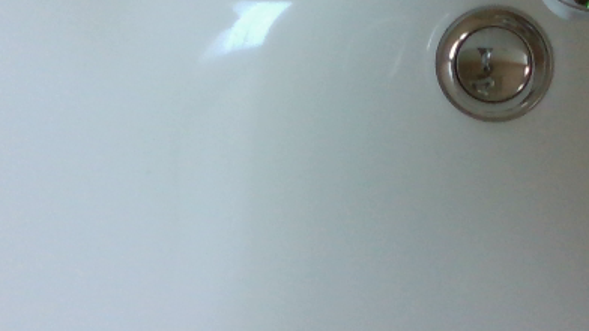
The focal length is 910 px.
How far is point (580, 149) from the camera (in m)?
0.44
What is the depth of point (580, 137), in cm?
43.6
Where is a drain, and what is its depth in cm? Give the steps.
Pixel: (493, 57)
Endpoints: (436, 64), (552, 64)
Size in pixels = 552 - 436 = 116 px
Actual size: about 5.5 cm
Depth = focal length * actual size / size in pixels = 910 * 5.5 / 116 = 43.1 cm
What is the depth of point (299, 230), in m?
0.44
